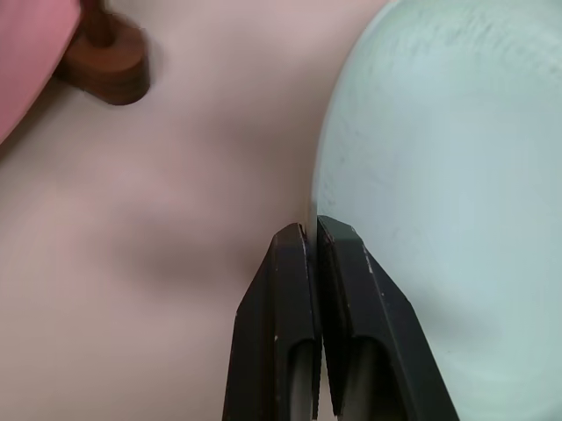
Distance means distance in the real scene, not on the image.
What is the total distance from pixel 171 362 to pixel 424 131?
0.389ft

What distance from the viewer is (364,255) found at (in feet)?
0.241

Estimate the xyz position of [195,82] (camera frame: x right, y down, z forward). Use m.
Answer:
(-0.032, -0.052, 0.140)

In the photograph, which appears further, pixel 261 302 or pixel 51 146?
pixel 51 146

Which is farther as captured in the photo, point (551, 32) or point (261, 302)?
point (551, 32)

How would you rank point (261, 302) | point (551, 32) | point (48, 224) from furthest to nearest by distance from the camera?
1. point (551, 32)
2. point (48, 224)
3. point (261, 302)

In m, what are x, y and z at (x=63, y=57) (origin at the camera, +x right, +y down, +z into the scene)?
(-0.071, -0.052, 0.115)

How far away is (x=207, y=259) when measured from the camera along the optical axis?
0.120 metres

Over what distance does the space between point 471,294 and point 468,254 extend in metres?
0.014

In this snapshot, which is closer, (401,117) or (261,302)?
(261,302)

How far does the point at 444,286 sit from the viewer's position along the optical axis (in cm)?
11.9

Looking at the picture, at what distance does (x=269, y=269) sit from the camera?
0.074 metres

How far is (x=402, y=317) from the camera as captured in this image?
0.212ft

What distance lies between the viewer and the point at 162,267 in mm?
117

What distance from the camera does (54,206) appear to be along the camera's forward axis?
0.113m

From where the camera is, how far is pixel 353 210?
109mm

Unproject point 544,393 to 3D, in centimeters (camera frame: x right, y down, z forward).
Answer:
(10.2, 6.9, 13.0)

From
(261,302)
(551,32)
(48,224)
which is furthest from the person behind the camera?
(551,32)

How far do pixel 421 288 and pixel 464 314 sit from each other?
2.2 cm

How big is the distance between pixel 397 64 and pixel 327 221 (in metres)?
0.072

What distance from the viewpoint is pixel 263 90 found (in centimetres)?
14.4

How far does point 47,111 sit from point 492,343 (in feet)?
0.584

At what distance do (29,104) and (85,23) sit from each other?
33 mm
